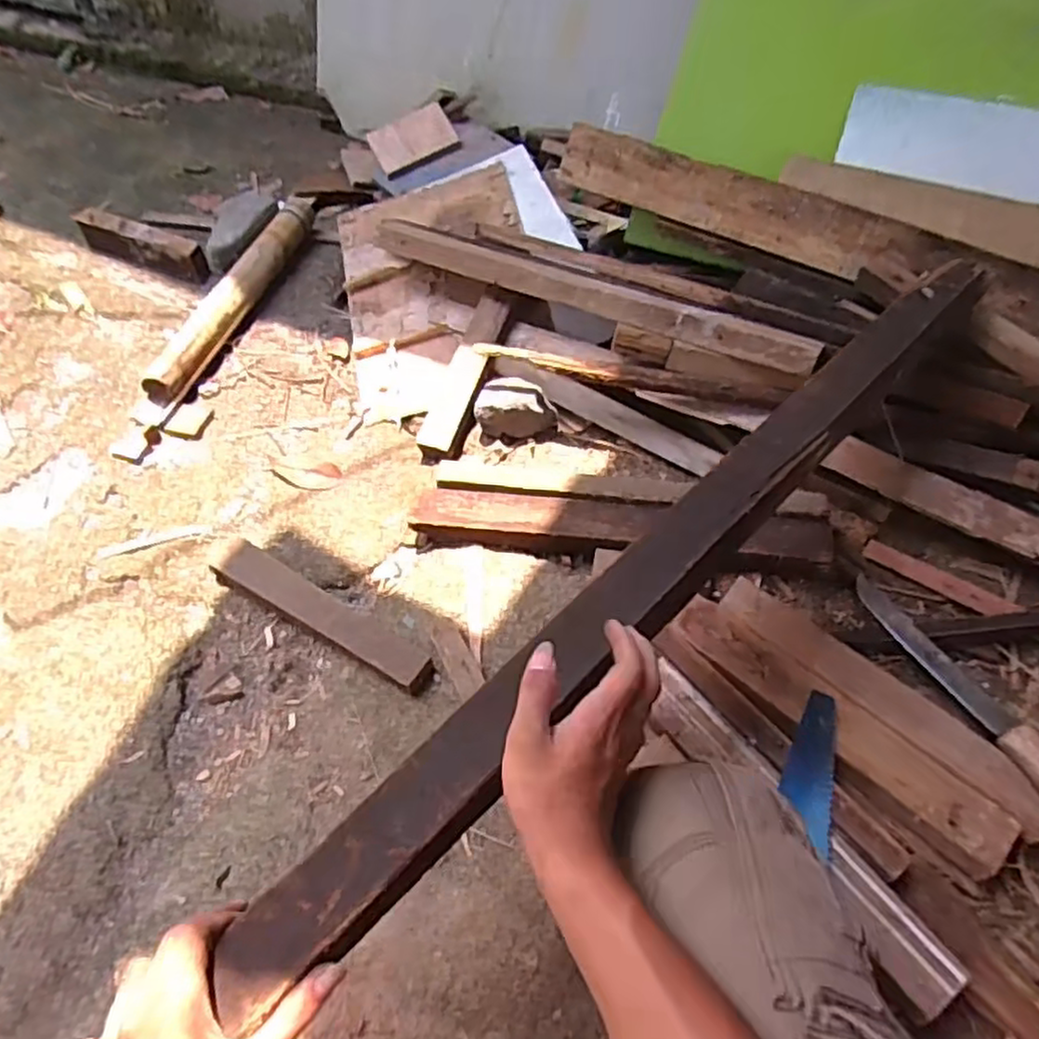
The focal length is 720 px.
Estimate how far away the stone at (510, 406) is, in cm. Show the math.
Edge pixels: (473, 411), (556, 411)
True span ≈ 12.9 cm
Apparent span = 556 - 473 = 83 px
Distance = focal length * true span / apparent span = 720 * 12.9 / 83 = 111.9 cm
